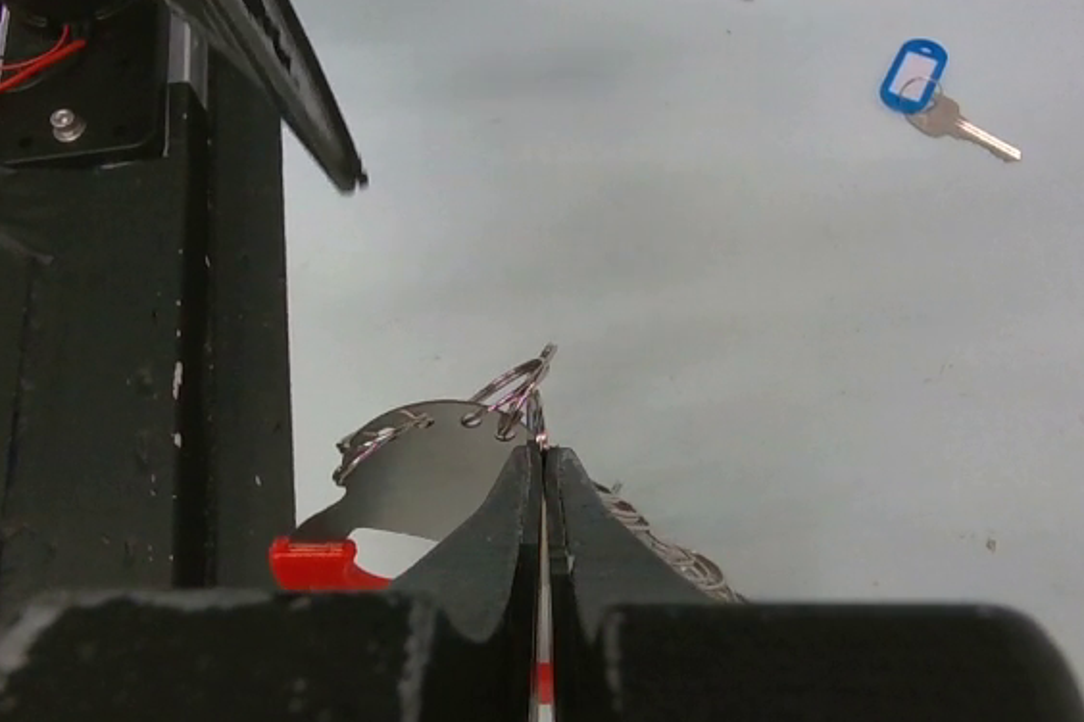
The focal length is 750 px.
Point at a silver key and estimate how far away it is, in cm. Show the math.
Pixel: (940, 120)
Edges: (927, 108), (1005, 160)
Apparent size = √((1005 − 927)² + (160 − 108)²) = 94 px
Real size ≈ 4.2 cm
Depth = focal length × real size / apparent size = 750 × 4.2 / 94 = 33.5 cm
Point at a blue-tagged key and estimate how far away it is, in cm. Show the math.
Pixel: (915, 72)
Edges: (893, 65), (936, 87)
Apparent size = √((936 − 893)² + (87 − 65)²) = 48 px
Real size ≈ 2.2 cm
Depth = focal length × real size / apparent size = 750 × 2.2 / 48 = 34.4 cm
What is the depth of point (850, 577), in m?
0.27
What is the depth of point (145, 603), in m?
0.04
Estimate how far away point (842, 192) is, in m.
0.33
